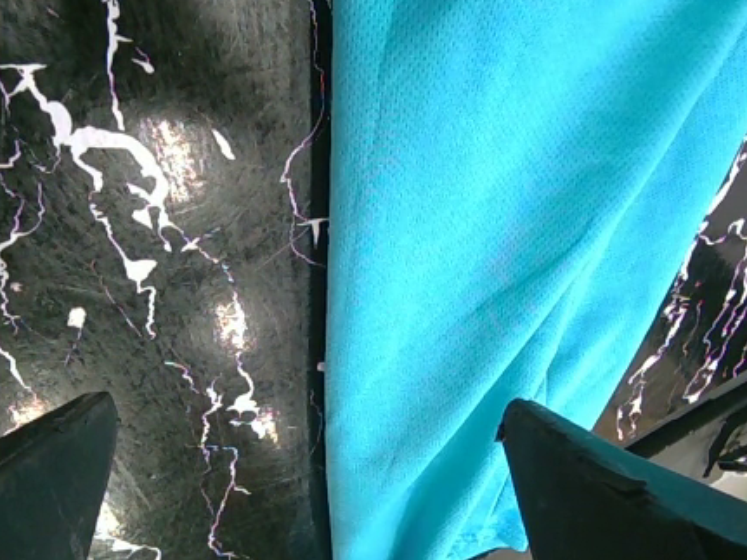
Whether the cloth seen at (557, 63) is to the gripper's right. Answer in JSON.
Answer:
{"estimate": true}
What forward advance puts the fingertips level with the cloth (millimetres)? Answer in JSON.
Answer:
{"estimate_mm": 83}
